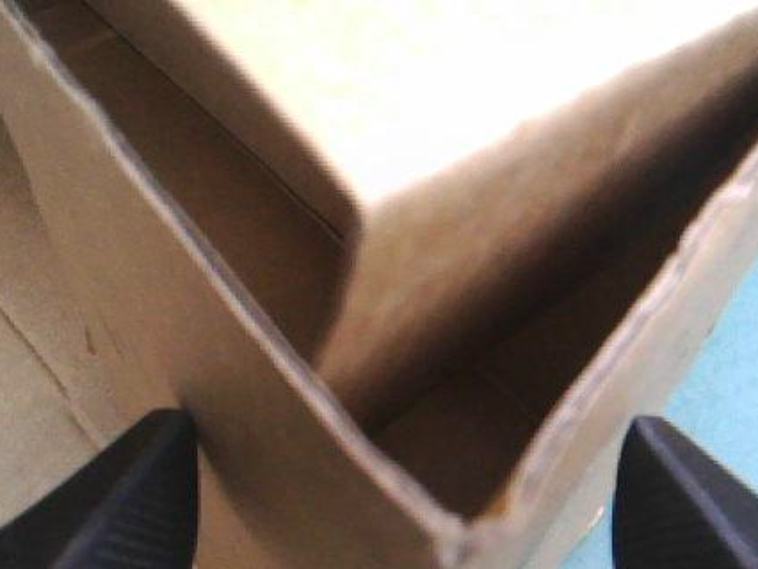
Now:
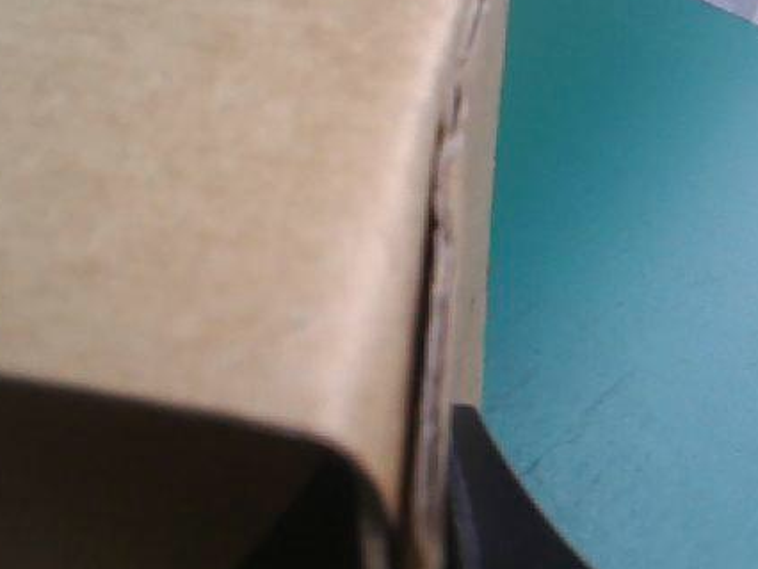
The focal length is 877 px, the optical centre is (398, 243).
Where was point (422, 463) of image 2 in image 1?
on the gripper
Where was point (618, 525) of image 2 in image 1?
[735, 389]
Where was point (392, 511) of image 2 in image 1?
on the gripper
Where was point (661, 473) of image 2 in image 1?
out of view
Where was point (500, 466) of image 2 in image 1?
on the gripper
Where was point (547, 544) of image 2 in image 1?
on the gripper
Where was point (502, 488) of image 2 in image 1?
on the gripper
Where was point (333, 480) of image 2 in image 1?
on the gripper
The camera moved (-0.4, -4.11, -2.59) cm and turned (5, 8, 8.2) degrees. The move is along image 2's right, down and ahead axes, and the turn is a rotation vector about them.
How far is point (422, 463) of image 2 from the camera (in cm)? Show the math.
Same point in image 1: it moves with the camera, so can't triangulate
Depth by eye ≈ 9.8 cm
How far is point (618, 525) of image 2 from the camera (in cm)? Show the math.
Same point in image 1: (735, 389)
Lens distortion: small
Corrected for the turn = (735, 389) rotated by (-5, -8, -8.2) degrees = (627, 421)
Shift in y = 421 − 525 = -104 px
Pixels from centre = 421 − 243 = 178 px
Depth = (focal length × move down − pixels from centre × move ahead) / shift = (877 × (-4.11) − 178 × (-2.59)) / (-104) = (-3604.47 − (-461.02)) / (-104) = -3143.45 / (-104) = 30.2 cm
